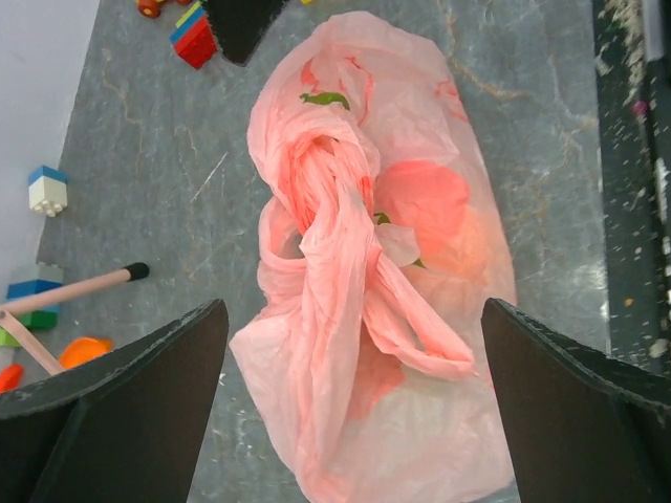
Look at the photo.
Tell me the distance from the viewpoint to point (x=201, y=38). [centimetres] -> 54.8 centimetres.
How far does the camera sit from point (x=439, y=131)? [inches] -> 12.2 inches.
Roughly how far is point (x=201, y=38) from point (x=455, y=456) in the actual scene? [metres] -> 0.529 metres.
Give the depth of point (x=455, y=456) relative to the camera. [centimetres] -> 22.5 centimetres.
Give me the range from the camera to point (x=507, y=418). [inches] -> 4.8 inches.
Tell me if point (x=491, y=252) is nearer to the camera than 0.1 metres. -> No.
